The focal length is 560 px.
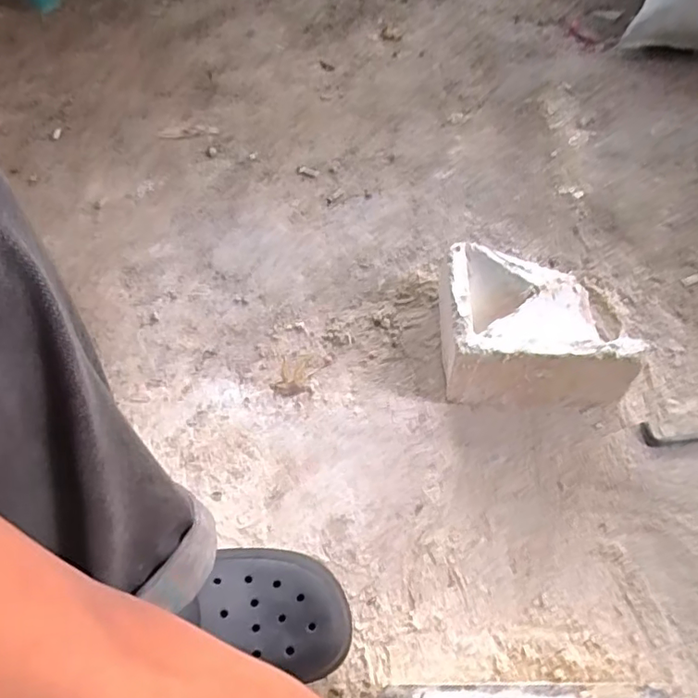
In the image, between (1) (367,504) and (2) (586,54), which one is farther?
(2) (586,54)

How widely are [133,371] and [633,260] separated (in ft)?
2.257

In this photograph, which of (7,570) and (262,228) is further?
(262,228)

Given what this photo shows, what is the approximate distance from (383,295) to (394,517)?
1.009 feet

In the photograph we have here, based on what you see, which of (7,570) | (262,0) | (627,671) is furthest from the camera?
(262,0)

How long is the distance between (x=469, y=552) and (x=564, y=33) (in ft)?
3.619

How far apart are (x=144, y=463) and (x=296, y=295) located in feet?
1.574

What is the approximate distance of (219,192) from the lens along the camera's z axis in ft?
2.929

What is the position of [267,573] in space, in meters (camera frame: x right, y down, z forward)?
(-0.072, 0.200, 0.496)

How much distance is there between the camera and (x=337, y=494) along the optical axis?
1.945 feet

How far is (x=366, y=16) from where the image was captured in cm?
126.8

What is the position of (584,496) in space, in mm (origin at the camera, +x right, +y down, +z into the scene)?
(249, 156, 590)

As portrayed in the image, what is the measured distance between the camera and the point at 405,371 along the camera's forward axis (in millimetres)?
689

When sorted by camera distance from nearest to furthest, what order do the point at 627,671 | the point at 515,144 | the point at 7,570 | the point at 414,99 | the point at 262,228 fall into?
the point at 7,570 → the point at 627,671 → the point at 262,228 → the point at 515,144 → the point at 414,99

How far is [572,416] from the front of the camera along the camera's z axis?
0.647 m

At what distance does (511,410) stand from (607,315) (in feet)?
0.680

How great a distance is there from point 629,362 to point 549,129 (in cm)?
53.4

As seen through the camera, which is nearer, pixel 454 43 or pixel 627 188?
pixel 627 188

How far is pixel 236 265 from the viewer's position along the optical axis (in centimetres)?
79.3

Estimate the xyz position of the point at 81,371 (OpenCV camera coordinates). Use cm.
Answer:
(-11.2, 0.9, 23.3)

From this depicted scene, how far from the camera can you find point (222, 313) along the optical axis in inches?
29.18

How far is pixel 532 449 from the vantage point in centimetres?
62.1

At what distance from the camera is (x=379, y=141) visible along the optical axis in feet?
3.121
